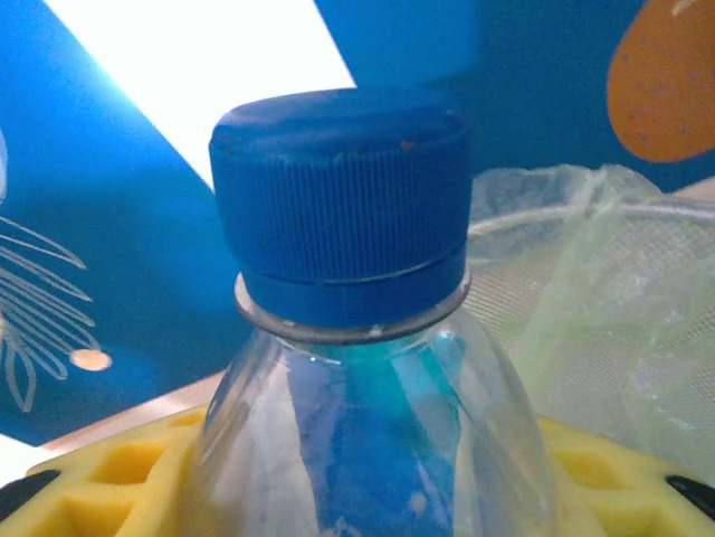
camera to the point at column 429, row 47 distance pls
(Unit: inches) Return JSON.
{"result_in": 10.2}
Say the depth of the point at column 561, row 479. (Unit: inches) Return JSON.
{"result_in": 2.5}
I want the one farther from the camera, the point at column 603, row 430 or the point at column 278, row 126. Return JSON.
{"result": "point at column 603, row 430"}
